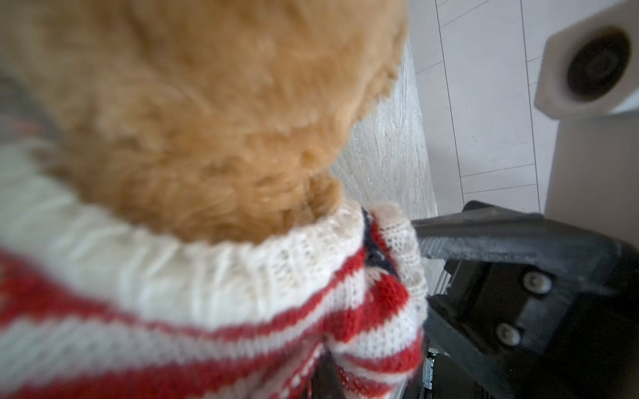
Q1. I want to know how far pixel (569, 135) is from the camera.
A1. 9.6 cm.

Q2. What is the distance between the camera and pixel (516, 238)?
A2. 7.7 cm.

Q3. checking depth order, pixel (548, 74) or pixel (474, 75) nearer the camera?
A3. Pixel (548, 74).

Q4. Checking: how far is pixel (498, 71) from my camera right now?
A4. 43.3 cm.

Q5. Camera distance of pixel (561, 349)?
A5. 7.9 cm.

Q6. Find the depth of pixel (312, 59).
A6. 4.8 cm.

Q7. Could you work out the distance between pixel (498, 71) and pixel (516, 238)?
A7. 53.4 cm.

